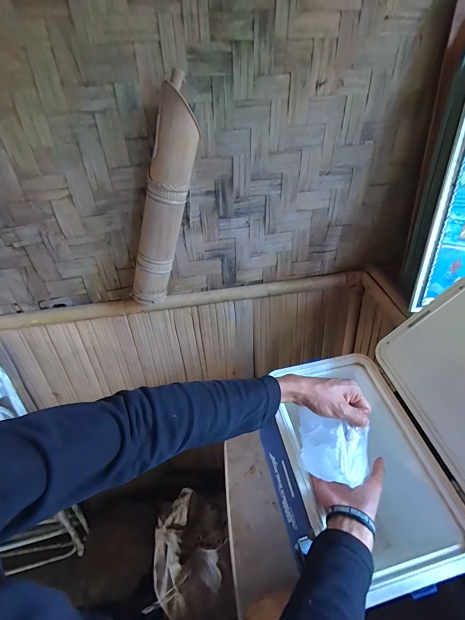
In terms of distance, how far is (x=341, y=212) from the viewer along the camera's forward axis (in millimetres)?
705

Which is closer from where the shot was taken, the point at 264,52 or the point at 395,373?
the point at 264,52

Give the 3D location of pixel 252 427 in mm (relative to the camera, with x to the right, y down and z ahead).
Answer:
(31, 180, 443)

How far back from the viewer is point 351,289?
81.4cm

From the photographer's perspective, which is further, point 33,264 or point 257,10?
point 33,264

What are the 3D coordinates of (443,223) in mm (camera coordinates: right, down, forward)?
(417, -171, 573)

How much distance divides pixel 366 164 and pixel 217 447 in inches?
41.59

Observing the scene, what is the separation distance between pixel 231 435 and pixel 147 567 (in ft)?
2.872

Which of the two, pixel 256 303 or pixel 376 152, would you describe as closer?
pixel 376 152

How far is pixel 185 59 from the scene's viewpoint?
493mm

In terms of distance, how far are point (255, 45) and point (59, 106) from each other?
365 millimetres

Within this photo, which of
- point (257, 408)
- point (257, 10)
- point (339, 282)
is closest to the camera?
point (257, 408)

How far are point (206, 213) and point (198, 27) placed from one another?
304mm

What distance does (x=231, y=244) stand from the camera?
0.713 metres

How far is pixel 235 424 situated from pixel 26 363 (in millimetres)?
663

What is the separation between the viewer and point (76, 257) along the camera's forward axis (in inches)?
26.43

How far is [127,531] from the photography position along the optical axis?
110.9 cm

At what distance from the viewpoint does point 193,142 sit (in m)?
0.504

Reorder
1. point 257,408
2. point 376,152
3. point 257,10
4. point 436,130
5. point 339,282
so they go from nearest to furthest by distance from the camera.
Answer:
point 257,408 → point 257,10 → point 436,130 → point 376,152 → point 339,282

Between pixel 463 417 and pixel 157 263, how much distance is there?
63.4 cm

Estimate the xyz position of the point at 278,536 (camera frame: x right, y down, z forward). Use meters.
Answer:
(0.110, 0.542, 0.692)

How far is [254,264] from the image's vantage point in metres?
0.751

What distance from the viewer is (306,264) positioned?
0.779 metres
